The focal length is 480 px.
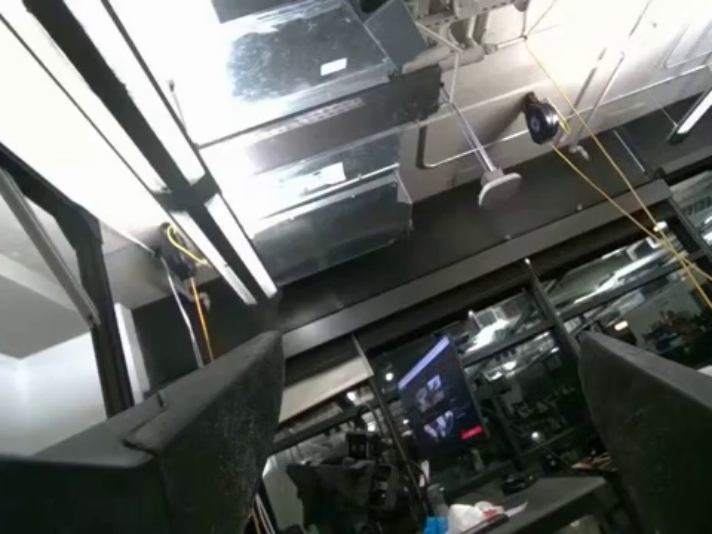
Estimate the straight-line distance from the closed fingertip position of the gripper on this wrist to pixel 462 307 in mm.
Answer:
3870

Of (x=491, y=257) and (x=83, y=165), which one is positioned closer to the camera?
(x=83, y=165)

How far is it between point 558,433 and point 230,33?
3.438m

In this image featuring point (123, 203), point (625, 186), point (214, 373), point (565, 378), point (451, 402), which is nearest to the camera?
point (214, 373)

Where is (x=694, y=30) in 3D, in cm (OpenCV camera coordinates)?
(259.7, -181.7, 345.1)

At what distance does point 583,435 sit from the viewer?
3.495 meters

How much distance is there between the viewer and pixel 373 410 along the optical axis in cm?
376.2

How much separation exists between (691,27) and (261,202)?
3.449 meters

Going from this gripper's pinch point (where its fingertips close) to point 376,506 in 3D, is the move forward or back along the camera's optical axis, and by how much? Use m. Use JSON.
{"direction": "forward", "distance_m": 0.511}

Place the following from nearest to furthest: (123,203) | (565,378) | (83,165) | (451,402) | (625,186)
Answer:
(451,402)
(83,165)
(123,203)
(565,378)
(625,186)

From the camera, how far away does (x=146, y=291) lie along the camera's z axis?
12.132ft

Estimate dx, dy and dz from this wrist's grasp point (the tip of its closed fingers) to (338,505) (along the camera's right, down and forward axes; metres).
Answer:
(-0.042, 0.303, 0.543)

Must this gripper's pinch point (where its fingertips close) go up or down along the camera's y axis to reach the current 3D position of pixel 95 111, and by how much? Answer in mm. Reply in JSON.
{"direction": "up", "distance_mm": 448}

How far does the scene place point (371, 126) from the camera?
2438 mm

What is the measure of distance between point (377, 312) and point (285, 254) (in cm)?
92.2

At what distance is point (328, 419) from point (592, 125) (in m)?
3.389

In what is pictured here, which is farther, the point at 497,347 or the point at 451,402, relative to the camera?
the point at 497,347

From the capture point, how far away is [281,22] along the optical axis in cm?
170.8

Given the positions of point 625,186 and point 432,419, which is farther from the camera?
point 625,186

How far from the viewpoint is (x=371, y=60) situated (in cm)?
201.3

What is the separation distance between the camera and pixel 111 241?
307.8 centimetres

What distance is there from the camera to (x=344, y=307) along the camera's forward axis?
3.866 m

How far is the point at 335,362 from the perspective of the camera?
3.834m

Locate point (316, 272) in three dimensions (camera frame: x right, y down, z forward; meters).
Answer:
(-0.307, 0.042, 3.917)

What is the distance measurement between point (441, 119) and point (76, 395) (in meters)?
3.239

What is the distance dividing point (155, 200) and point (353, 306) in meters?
2.237

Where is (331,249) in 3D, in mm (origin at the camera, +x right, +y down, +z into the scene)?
(-170, -124, 3538)
